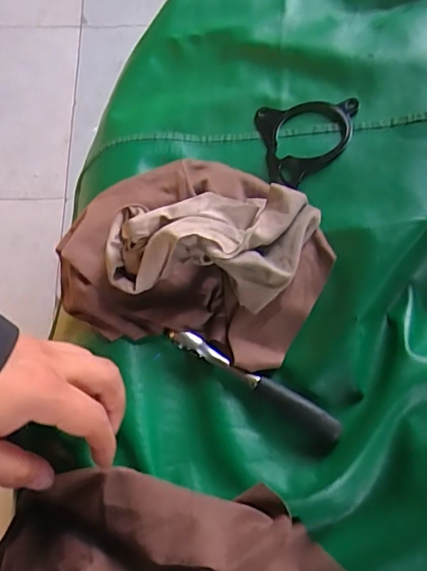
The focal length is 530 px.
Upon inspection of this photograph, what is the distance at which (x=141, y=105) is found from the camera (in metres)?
0.509

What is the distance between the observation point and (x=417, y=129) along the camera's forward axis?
428mm

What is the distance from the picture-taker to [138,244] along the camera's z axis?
39.6 centimetres

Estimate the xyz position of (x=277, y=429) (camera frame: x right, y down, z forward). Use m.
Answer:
(0.046, 0.102, 0.383)

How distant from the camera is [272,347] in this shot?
1.314ft

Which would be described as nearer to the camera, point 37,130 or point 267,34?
point 267,34

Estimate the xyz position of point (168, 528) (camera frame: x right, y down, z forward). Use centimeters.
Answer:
(-2.9, 15.3, 33.7)

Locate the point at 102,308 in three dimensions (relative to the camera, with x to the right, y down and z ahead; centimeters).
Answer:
(-8.7, 1.8, 41.2)

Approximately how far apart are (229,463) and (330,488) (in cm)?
7.0

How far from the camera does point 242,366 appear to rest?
0.390 meters

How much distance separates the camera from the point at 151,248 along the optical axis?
0.386 meters

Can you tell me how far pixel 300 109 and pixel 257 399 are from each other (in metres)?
0.255

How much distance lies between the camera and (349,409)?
15.08 inches

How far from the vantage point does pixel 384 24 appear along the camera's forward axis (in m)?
0.482

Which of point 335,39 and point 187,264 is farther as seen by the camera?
point 335,39

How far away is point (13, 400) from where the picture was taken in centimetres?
28.2

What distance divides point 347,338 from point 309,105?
8.34 inches

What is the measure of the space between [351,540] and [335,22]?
17.12 inches

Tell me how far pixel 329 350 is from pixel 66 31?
1486mm

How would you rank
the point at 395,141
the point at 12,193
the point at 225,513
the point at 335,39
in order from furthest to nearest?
1. the point at 12,193
2. the point at 335,39
3. the point at 395,141
4. the point at 225,513

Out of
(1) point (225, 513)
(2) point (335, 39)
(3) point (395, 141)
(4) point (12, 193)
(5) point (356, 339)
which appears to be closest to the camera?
(1) point (225, 513)

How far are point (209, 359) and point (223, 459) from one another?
0.072m

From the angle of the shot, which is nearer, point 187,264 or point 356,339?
point 356,339
